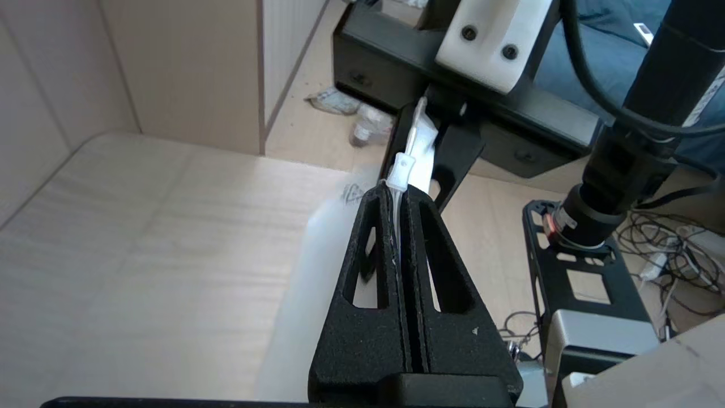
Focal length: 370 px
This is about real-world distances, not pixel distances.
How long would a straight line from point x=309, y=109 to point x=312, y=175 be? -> Approximately 1.4 metres.
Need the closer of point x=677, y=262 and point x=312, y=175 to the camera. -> Point x=312, y=175.
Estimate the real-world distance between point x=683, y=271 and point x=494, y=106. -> Approximately 1.8 metres.
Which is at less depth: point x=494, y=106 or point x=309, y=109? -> Point x=494, y=106.
